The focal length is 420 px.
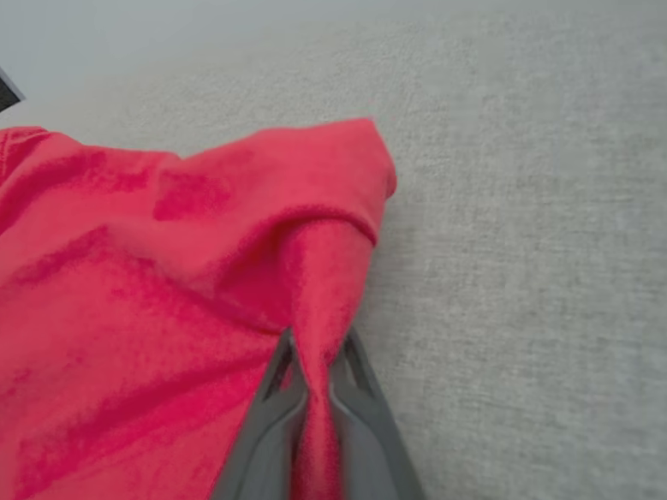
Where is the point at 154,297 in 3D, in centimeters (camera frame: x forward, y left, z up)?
(12.0, 5.3, -1.4)

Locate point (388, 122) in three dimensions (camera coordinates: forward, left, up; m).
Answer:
(0.176, -0.022, 0.052)

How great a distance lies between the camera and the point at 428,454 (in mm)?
91

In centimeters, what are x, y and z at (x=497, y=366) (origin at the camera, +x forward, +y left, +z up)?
(9.9, -3.8, -2.7)

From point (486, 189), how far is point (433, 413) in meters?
0.073

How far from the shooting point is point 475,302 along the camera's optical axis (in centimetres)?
11.0

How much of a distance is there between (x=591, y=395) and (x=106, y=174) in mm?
170

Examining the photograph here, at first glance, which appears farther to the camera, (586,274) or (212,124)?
(212,124)

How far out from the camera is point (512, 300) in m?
0.108

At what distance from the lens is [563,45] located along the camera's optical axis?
0.596 ft

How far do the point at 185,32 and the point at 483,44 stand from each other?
0.566 metres

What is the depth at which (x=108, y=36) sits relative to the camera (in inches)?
26.18

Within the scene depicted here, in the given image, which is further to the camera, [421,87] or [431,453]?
[421,87]

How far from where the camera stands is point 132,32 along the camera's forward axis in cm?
65.0

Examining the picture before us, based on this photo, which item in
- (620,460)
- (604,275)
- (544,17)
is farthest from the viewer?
(544,17)

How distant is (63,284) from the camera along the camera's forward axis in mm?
128

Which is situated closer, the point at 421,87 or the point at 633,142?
the point at 633,142

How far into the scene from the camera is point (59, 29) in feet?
2.210

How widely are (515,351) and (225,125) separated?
0.588 ft

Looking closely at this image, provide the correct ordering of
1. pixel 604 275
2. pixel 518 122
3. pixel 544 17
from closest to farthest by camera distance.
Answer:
1. pixel 604 275
2. pixel 518 122
3. pixel 544 17

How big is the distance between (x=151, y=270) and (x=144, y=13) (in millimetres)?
657

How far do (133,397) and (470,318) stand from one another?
0.087m

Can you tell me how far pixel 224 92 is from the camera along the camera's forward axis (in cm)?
25.0
